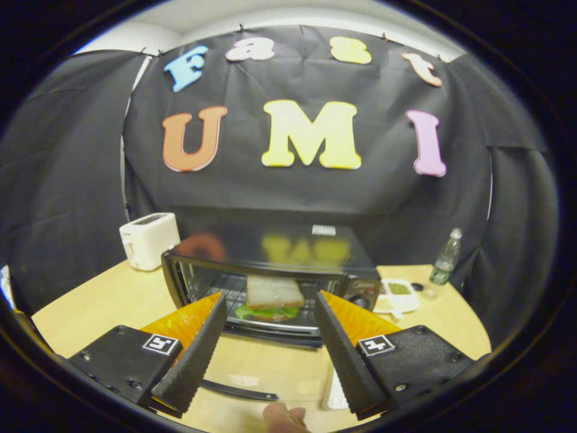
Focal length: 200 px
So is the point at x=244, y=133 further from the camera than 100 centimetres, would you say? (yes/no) No.
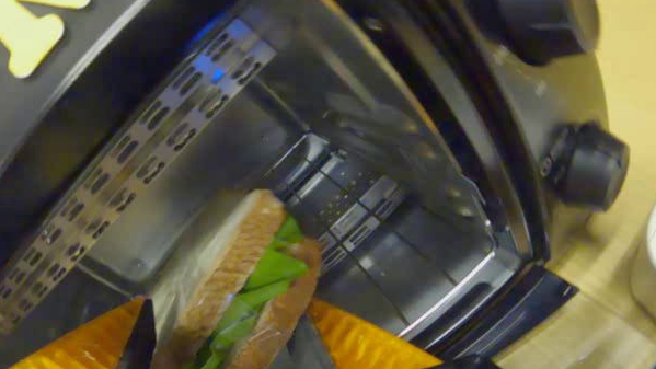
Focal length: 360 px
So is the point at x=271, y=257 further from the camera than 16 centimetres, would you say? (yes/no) No.
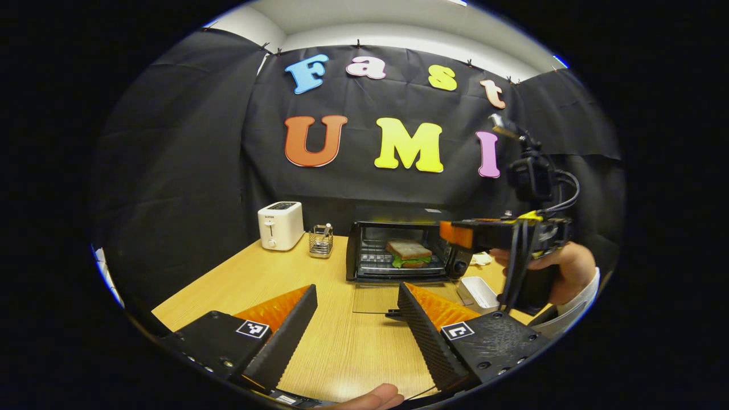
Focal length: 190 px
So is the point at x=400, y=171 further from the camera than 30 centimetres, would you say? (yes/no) Yes.
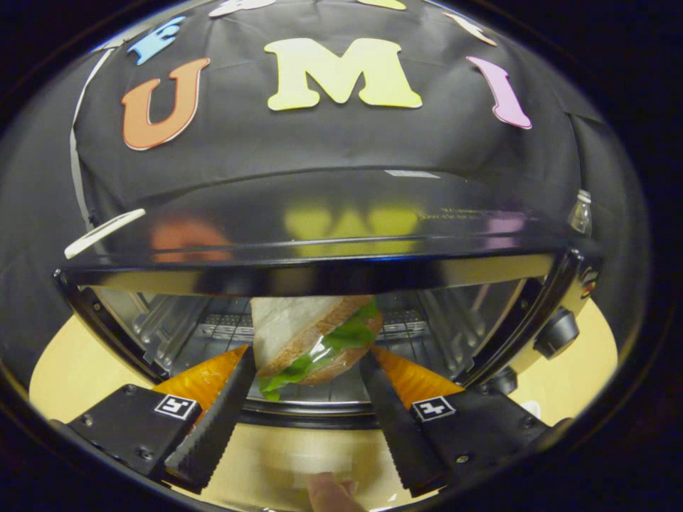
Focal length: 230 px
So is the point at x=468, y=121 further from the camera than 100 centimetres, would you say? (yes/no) No.
